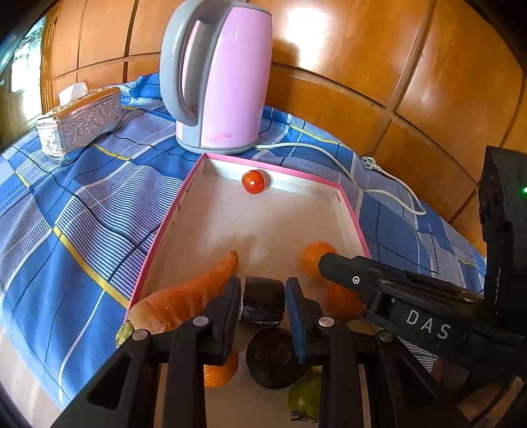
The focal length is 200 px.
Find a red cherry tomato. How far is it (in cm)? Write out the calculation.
Position in the image: (253, 180)
Edges: (243, 187), (264, 177)
Apparent span = √((264 − 243)² + (187 − 177)²) = 23 px
True span ≈ 2.6 cm
Depth = focal length × true span ÷ apparent span = 200 × 2.6 ÷ 23 = 22.6 cm
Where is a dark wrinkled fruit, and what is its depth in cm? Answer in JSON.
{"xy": [275, 367], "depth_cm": 10.2}
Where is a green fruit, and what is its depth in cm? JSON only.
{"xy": [304, 394], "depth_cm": 8.9}
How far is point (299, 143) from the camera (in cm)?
36.4
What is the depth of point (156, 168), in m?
0.241
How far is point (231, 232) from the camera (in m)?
0.194
